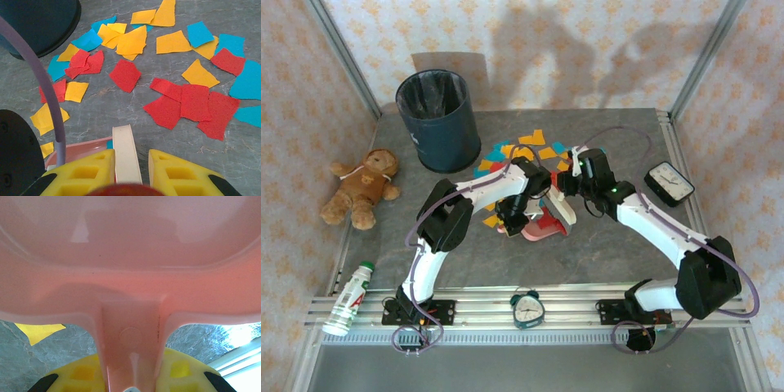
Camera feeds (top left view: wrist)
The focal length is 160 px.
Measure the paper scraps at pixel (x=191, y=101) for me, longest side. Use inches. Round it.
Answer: 2in
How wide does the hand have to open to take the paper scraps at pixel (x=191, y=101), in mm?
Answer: 40mm
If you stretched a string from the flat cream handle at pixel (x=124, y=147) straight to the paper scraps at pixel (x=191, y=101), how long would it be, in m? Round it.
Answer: 0.14m
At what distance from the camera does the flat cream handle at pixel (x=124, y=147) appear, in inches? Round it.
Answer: 6in
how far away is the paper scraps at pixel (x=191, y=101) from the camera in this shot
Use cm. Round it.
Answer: 25cm
